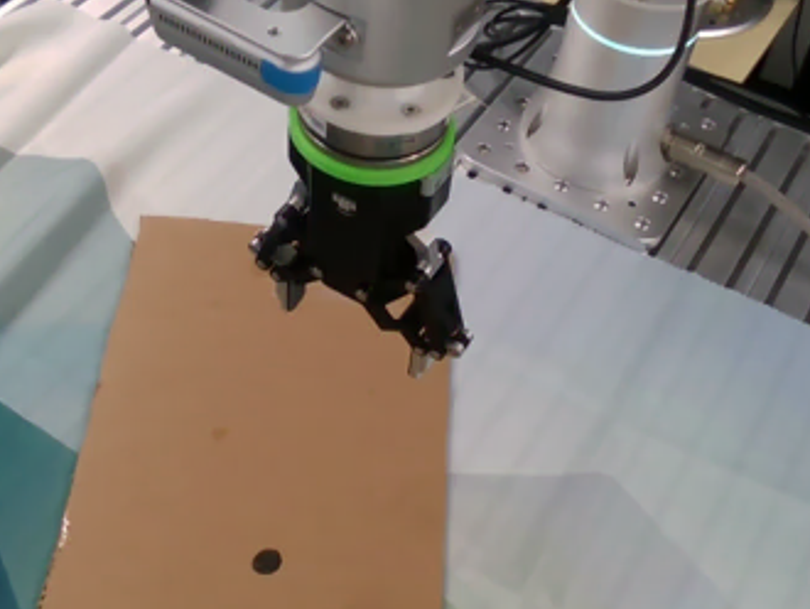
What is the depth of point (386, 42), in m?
0.503
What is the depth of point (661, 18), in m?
0.991
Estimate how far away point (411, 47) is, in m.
0.507
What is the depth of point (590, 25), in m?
1.028
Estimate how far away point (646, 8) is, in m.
0.983
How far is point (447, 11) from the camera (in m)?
0.500
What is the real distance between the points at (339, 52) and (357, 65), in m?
0.010
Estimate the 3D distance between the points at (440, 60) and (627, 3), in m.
0.524
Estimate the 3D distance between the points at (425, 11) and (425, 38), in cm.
1.5
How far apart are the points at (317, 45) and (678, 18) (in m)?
0.574
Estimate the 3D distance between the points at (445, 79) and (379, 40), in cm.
4.5
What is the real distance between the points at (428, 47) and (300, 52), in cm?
6.4
